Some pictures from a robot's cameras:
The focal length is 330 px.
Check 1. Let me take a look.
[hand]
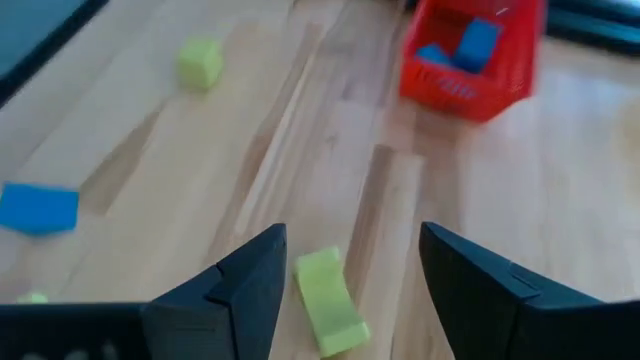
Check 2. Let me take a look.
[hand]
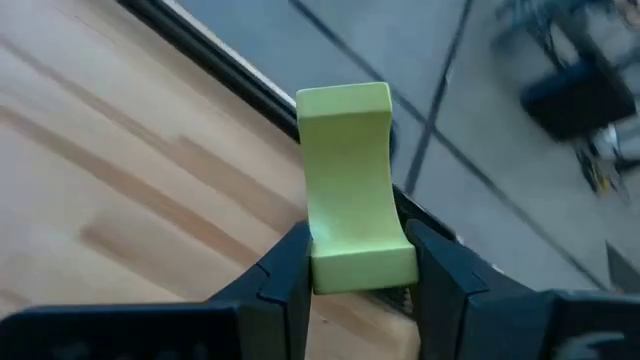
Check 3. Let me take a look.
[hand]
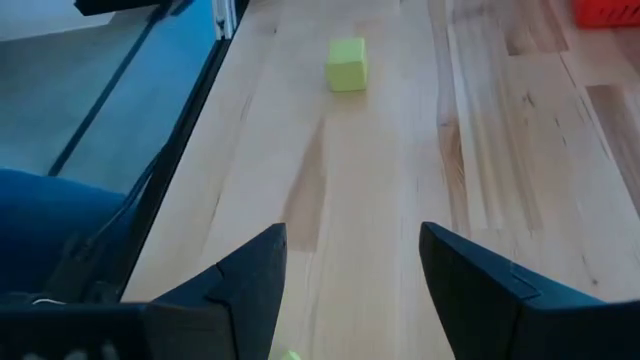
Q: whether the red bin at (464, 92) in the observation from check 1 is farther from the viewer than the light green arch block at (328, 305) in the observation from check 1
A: Yes
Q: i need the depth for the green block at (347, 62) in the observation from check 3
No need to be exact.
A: Maybe 25 cm.
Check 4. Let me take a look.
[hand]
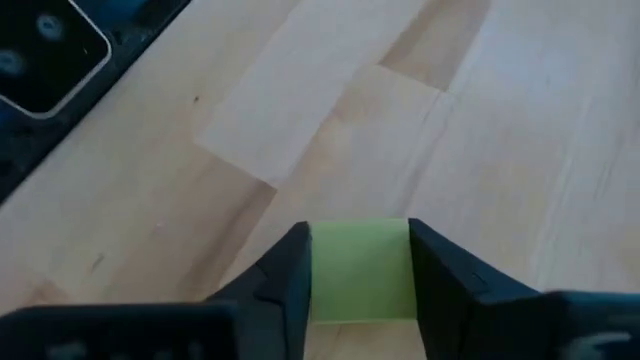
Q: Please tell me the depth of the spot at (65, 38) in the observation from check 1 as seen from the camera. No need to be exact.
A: It's about 32 cm away.
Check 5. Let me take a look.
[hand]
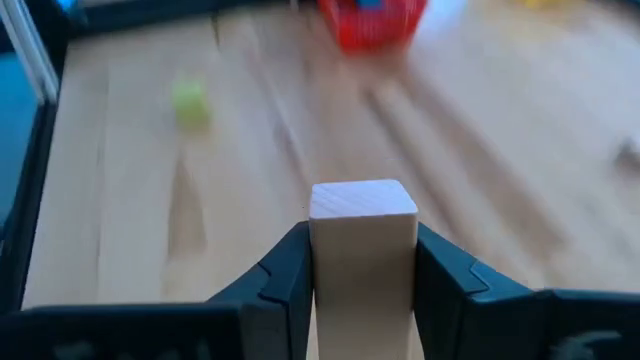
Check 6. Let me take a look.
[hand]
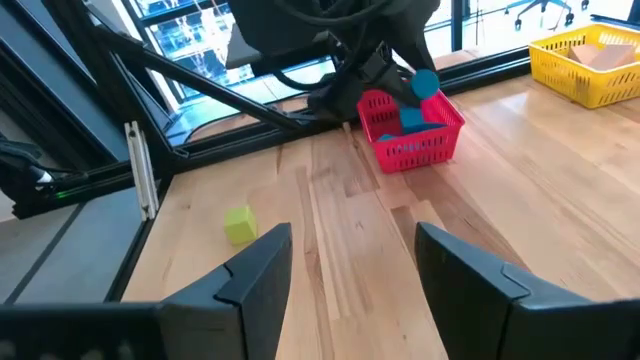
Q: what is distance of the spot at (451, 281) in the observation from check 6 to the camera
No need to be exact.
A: The depth is 8 cm.
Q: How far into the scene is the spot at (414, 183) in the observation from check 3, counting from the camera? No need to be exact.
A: The camera is 22 cm from the spot at (414, 183) in the observation from check 3.
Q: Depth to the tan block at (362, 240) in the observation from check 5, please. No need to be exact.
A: Close to 8 cm.
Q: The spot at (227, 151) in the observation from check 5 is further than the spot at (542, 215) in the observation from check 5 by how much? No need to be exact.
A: It's 5 cm deeper.
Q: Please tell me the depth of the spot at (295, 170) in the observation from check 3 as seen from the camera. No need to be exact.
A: The spot at (295, 170) in the observation from check 3 sits about 25 cm away.
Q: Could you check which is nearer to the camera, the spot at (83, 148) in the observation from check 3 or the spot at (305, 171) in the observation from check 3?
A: Pretty sure it's the spot at (305, 171) in the observation from check 3.
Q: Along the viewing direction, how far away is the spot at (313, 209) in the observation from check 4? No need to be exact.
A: Estimated at 11 cm.
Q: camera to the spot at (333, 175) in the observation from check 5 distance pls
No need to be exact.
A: Roughly 29 cm.
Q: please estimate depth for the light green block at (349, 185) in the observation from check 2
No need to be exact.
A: Maybe 11 cm.
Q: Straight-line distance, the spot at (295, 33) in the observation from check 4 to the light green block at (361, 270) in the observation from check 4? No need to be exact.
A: They're about 10 cm apart.
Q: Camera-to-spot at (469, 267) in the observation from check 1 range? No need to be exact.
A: Depth: 7 cm.
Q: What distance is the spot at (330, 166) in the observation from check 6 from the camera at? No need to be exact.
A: About 46 cm.
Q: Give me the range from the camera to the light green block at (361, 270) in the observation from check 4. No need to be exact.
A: Around 10 cm.
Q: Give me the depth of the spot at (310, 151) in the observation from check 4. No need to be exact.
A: Approximately 12 cm.
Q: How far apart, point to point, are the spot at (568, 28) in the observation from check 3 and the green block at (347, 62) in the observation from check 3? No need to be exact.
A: Around 19 cm, point to point.
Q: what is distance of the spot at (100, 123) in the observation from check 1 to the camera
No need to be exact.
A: Depth: 28 cm.
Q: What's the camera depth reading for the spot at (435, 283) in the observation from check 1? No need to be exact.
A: About 9 cm from the camera.
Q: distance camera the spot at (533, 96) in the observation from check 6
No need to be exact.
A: That's 48 cm.
